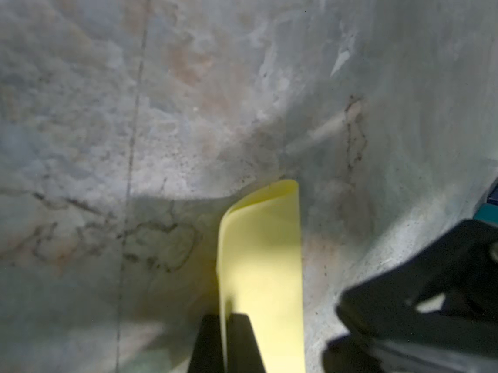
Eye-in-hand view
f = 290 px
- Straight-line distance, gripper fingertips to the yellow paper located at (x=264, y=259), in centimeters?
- 2.5 cm
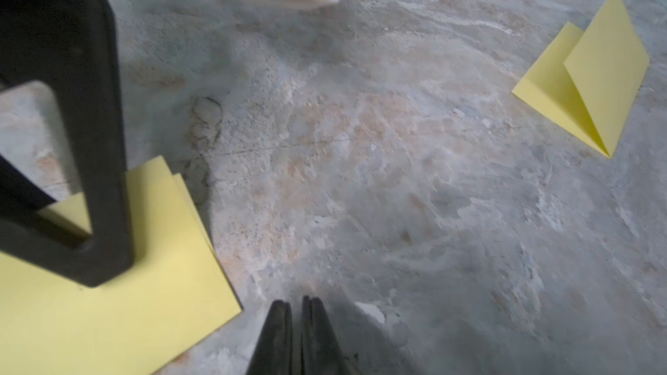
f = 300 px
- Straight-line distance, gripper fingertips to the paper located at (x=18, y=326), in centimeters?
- 8.5 cm
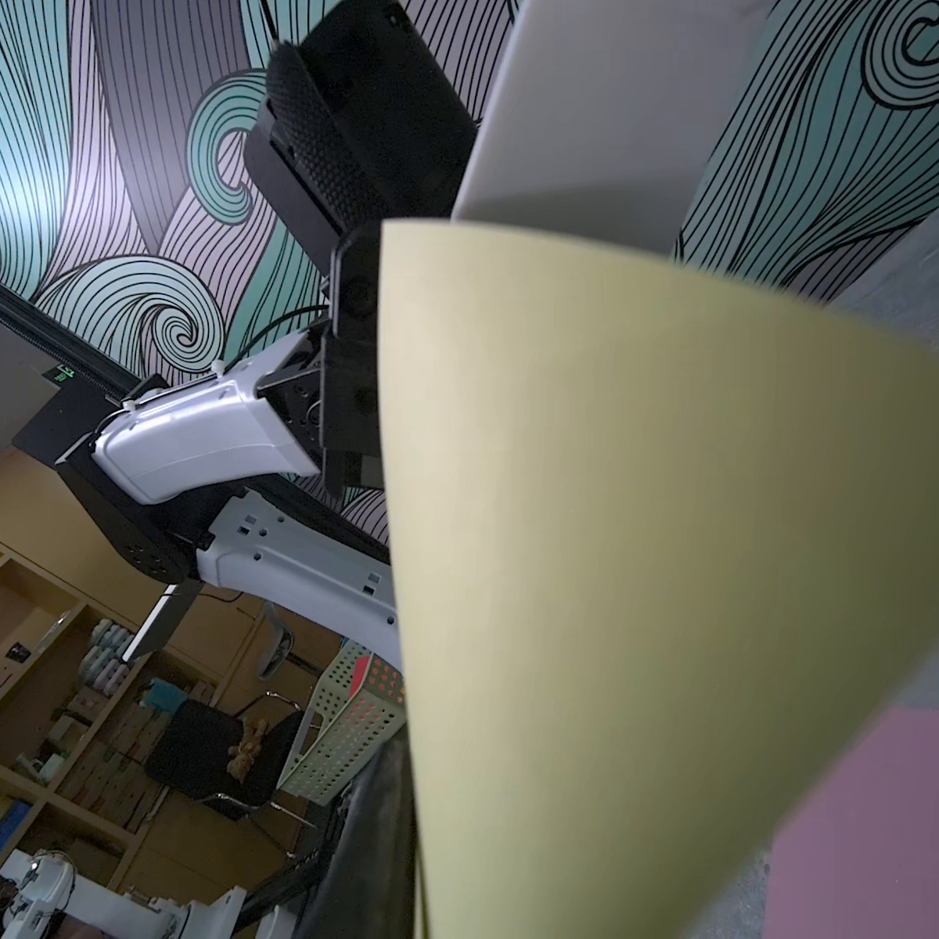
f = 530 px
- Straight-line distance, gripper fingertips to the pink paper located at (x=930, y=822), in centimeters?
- 28.1 cm
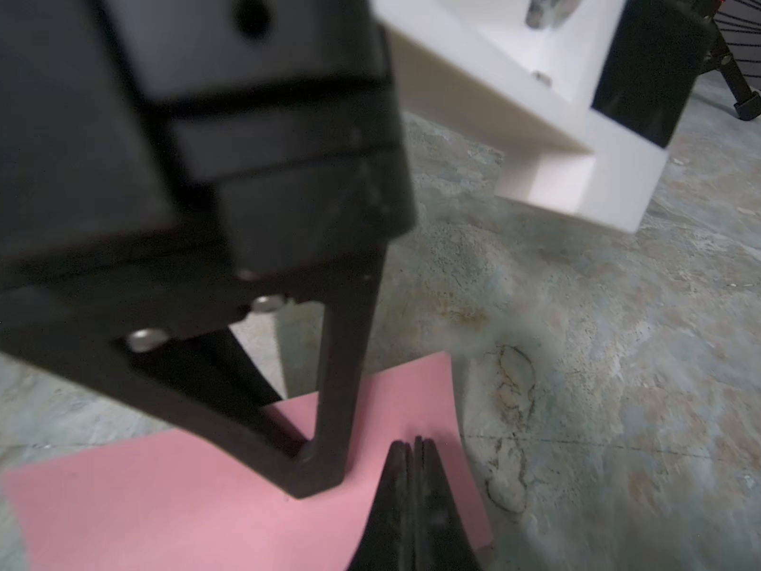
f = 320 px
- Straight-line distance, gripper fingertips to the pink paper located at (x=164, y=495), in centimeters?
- 7.1 cm
